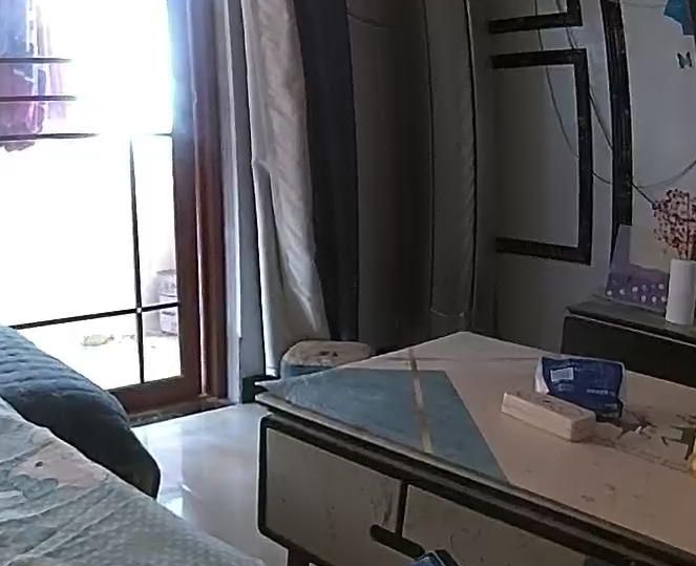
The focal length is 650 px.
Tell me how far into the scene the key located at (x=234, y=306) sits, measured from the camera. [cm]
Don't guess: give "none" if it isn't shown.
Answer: none
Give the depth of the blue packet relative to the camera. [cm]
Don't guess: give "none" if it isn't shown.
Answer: Approx. 106 cm.
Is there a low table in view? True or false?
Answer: True.
